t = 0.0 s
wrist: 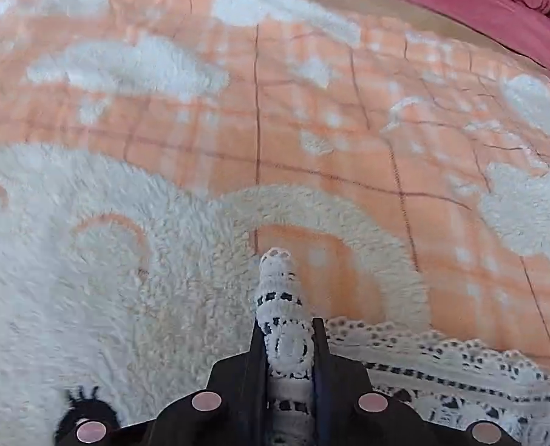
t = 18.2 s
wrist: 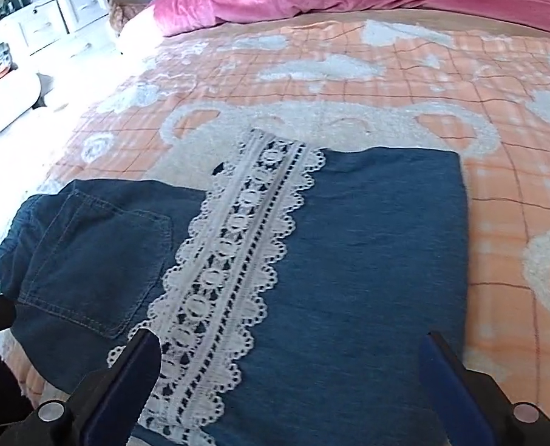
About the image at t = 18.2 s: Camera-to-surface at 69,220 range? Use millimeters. 261 mm or so.
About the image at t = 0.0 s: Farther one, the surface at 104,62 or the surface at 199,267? That would be the surface at 104,62.
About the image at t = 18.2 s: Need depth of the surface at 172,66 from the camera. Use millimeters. About 654 mm from the camera.
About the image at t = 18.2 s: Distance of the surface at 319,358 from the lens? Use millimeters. The camera is 168 mm from the surface at 319,358.
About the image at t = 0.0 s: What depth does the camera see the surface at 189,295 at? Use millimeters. It's 142 mm away.
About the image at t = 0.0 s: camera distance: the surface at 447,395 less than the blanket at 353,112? yes
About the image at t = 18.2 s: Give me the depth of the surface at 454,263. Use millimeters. Depth: 188 mm.
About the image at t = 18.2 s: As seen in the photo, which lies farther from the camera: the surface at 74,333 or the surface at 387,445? My answer is the surface at 74,333.
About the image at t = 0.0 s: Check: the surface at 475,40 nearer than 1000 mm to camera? yes
